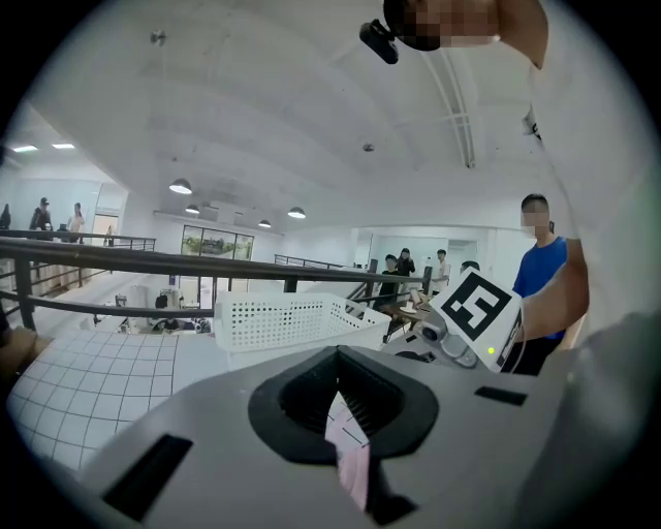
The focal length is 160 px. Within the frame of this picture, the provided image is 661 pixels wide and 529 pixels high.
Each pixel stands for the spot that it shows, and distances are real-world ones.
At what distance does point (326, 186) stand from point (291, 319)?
4.965m

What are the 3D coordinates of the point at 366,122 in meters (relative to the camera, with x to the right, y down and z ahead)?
(0.639, -2.554, 2.169)

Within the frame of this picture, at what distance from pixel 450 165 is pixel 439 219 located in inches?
46.90

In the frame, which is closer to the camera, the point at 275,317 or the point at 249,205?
the point at 275,317

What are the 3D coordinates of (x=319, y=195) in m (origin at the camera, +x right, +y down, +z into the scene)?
(-0.365, -2.407, 5.112)

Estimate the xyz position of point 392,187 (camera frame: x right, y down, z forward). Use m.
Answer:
(1.479, -1.842, 3.317)

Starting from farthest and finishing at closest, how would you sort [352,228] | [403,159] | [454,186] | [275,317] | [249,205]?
[249,205] → [352,228] → [403,159] → [454,186] → [275,317]

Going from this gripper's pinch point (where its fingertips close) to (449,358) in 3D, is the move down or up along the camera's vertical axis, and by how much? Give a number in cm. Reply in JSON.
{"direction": "down", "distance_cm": 4.6}

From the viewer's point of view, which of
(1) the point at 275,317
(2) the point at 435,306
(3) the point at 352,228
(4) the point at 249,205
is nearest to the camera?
(2) the point at 435,306

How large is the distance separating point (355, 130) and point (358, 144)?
382 mm

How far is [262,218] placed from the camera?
612.3 centimetres

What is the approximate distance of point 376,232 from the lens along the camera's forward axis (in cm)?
511.9

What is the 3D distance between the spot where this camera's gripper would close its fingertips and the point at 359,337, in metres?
0.197

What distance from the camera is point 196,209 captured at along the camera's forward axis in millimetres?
4283

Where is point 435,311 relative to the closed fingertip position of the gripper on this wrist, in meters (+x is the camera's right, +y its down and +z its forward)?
(0.106, -0.003, 0.038)

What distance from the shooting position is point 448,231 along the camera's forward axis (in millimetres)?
3562

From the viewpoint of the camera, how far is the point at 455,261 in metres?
3.767

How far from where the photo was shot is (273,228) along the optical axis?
21.353 feet

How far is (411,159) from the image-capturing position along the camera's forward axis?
2735 millimetres

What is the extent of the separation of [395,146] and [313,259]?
4.189 metres

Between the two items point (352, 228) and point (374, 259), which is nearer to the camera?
point (374, 259)

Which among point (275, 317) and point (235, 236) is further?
point (235, 236)

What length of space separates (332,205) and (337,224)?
72.2 cm

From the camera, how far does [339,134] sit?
102.27 inches

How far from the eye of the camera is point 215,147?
8.973ft

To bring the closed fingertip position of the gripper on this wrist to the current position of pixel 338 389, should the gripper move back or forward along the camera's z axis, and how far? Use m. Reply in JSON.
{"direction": "back", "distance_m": 0.022}

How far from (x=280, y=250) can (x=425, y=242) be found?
18.665 ft
